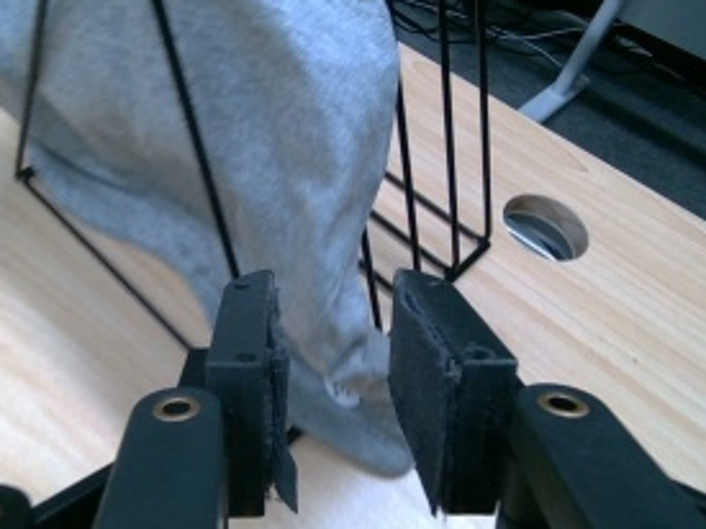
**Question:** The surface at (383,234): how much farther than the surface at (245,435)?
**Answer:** approximately 8.9 inches

